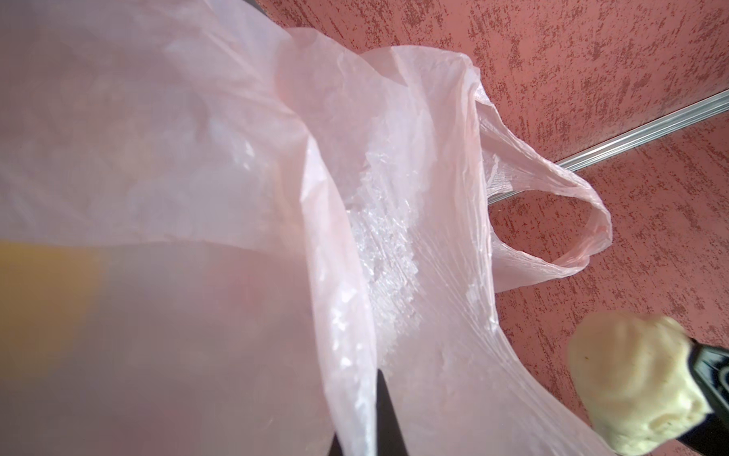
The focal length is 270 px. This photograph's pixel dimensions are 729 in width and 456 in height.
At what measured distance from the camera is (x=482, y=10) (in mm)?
454

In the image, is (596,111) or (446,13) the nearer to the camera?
(446,13)

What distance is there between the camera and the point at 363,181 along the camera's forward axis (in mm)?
116

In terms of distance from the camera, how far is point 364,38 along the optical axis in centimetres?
47.7

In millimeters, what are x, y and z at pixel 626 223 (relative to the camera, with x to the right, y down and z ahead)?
(700, -10, 719)

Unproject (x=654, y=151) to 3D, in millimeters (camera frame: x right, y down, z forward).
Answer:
(795, -196, 738)

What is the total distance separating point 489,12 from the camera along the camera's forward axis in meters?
0.458

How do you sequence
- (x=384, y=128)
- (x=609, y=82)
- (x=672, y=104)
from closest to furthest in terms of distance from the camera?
1. (x=384, y=128)
2. (x=609, y=82)
3. (x=672, y=104)

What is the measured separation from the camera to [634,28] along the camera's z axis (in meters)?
0.503

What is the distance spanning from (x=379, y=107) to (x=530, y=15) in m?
0.532

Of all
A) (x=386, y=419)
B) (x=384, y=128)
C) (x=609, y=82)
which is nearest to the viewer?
(x=386, y=419)

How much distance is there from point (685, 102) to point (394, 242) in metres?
1.015

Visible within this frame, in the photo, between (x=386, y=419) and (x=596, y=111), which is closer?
(x=386, y=419)

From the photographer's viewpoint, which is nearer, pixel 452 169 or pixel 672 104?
pixel 452 169

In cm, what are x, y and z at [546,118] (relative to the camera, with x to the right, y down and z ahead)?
(45.4, -25.4, 67.5)

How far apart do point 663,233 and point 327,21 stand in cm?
90.5

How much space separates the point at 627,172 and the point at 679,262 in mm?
250

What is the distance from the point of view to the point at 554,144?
0.760 metres

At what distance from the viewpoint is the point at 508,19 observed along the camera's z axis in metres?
0.469

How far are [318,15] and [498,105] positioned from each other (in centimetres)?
42.6

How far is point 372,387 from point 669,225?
97.6 centimetres

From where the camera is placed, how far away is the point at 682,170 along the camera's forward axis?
0.695 m

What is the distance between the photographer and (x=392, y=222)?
0.126 m
